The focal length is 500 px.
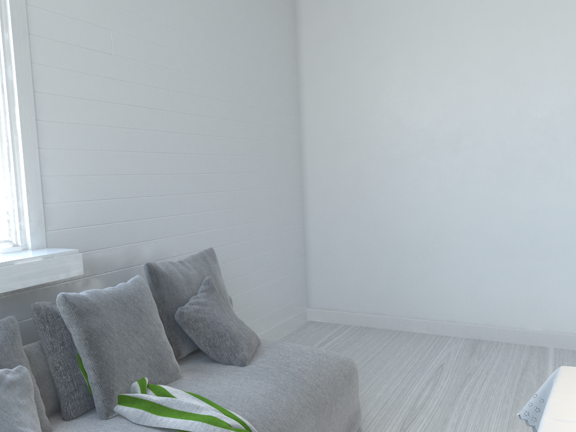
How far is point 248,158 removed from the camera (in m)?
4.43

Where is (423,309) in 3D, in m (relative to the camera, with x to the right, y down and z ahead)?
(1.31, 0.81, 4.82)

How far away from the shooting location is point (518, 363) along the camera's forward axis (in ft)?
13.0

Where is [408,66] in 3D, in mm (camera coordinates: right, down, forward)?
(1124, -1482, 4666)

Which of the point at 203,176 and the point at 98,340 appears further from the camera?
the point at 203,176

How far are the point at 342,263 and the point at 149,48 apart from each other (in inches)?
112

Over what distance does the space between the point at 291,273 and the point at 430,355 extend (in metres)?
1.61

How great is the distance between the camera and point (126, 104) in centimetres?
319

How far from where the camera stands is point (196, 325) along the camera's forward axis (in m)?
2.78

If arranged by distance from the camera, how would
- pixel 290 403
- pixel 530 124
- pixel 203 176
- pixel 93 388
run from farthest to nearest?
pixel 530 124, pixel 203 176, pixel 290 403, pixel 93 388

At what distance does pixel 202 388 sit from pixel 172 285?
2.30 ft

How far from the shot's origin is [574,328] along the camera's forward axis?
422cm

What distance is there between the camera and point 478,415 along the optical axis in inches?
124

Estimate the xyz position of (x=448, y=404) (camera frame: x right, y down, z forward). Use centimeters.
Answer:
(106, 119, 332)

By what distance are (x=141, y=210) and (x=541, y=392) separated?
8.20ft

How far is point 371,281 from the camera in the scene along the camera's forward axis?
5.05 metres

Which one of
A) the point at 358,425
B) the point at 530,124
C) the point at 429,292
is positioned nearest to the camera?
the point at 358,425

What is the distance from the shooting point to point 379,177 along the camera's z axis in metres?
4.90

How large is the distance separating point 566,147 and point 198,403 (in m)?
3.60

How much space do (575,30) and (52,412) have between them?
177 inches

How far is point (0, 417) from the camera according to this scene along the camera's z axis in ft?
5.70

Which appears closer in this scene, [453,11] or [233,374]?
[233,374]

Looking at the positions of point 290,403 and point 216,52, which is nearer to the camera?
point 290,403
